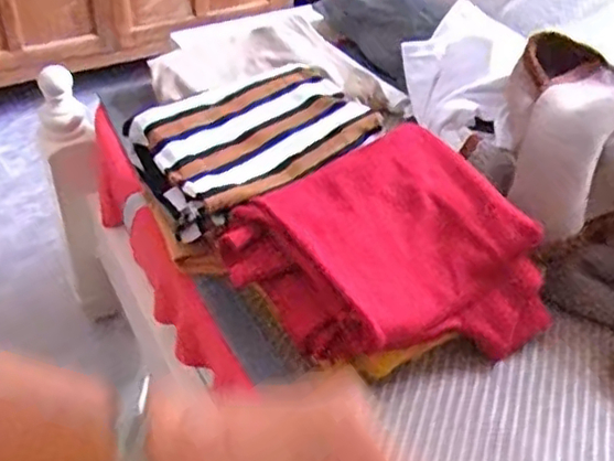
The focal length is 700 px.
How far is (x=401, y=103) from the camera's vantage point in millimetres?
964

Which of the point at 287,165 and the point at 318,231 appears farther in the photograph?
the point at 287,165

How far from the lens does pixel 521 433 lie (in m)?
0.619

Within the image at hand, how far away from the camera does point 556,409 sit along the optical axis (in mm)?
638

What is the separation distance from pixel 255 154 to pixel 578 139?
1.054 feet

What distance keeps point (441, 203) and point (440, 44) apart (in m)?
0.369

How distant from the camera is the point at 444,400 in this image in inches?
25.03

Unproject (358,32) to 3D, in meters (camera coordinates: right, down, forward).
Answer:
(0.080, -0.308, 1.096)

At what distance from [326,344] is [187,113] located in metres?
0.298

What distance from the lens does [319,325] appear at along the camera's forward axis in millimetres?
609

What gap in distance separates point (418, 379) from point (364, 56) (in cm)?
62.2

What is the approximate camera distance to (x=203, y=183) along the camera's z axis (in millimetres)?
689

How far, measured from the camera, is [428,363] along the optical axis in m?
0.663

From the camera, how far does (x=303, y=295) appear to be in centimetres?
61.8

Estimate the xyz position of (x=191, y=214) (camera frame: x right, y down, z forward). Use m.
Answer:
(-0.117, -0.016, 0.703)

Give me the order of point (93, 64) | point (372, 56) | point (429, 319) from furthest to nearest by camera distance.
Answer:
point (93, 64), point (372, 56), point (429, 319)

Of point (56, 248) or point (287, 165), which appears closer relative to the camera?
point (287, 165)

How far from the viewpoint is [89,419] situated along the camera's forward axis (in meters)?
0.290

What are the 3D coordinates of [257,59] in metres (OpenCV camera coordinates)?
(-0.070, -0.240, 0.982)

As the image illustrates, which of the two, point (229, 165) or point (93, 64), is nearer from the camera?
point (229, 165)

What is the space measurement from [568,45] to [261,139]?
367 mm

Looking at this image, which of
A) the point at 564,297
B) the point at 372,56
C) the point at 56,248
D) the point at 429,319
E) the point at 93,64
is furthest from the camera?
the point at 93,64

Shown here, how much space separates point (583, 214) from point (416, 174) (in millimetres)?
176
